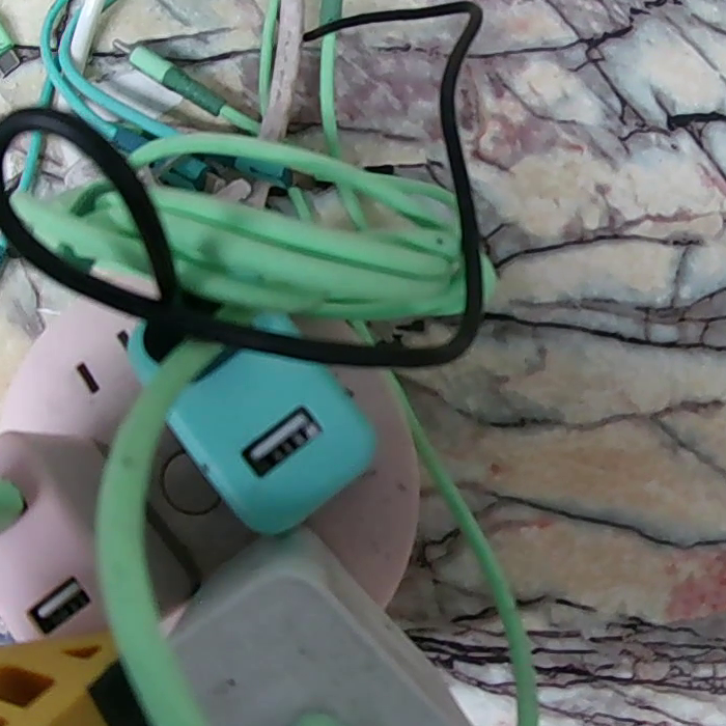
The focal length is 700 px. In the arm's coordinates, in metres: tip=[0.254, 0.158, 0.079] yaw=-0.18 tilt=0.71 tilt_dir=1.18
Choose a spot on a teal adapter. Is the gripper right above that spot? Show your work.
Teal adapter: pixel (271, 448)
Spot straight below the gripper: (411, 540)
Offset right in the image ≈ -0.029 m
Offset up in the image ≈ 0.025 m
Image right, in the arm's axes = (cos(yaw), sin(yaw)) = (cos(-0.18), sin(-0.18)) = (0.984, -0.179)
Image up, in the arm's axes = (-sin(yaw), cos(yaw)) = (0.179, 0.984)
Move = offset right · image right + offset up · image up = -0.029 · (0.984, -0.179) + 0.025 · (0.179, 0.984) = (-0.024, 0.030) m
New position = tip + move = (0.254, 0.158) + (-0.024, 0.030) = (0.230, 0.188) m
Distance to move = √((-0.024)² + 0.030²) = 0.038 m
Lined up (within 0.02 m)? 0.038 ≥ 0.02, so no
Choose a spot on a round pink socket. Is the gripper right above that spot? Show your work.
Round pink socket: pixel (53, 386)
Spot straight below the gripper: (411, 540)
Offset right in the image ≈ -0.084 m
Offset up in the image ≈ 0.035 m
Image right, in the arm's axes = (cos(yaw), sin(yaw)) = (cos(-0.18), sin(-0.18)) = (0.984, -0.179)
Image up, in the arm's axes = (-sin(yaw), cos(yaw)) = (0.179, 0.984)
Move = offset right · image right + offset up · image up = -0.084 · (0.984, -0.179) + 0.035 · (0.179, 0.984) = (-0.076, 0.049) m
New position = tip + move = (0.254, 0.158) + (-0.076, 0.049) = (0.178, 0.207) m
Distance to move = √((-0.076)² + 0.049²) = 0.090 m
Lined up (within 0.02 m)? 0.090 ≥ 0.02, so no
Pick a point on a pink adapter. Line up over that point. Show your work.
Pink adapter: pixel (37, 531)
Spot straight below the gripper: (411, 540)
Offset right in the image ≈ -0.069 m
Offset up in the image ≈ 0.009 m
Image right, in the arm's axes = (cos(yaw), sin(yaw)) = (cos(-0.18), sin(-0.18)) = (0.984, -0.179)
Image up, in the arm's axes = (-sin(yaw), cos(yaw)) = (0.179, 0.984)
Move = offset right · image right + offset up · image up = -0.069 · (0.984, -0.179) + 0.009 · (0.179, 0.984) = (-0.066, 0.021) m
New position = tip + move = (0.254, 0.158) + (-0.066, 0.021) = (0.188, 0.179) m
Distance to move = √((-0.066)² + 0.021²) = 0.069 m
Lined up to begin with (within 0.02 m)? 0.069 ≥ 0.02, so no
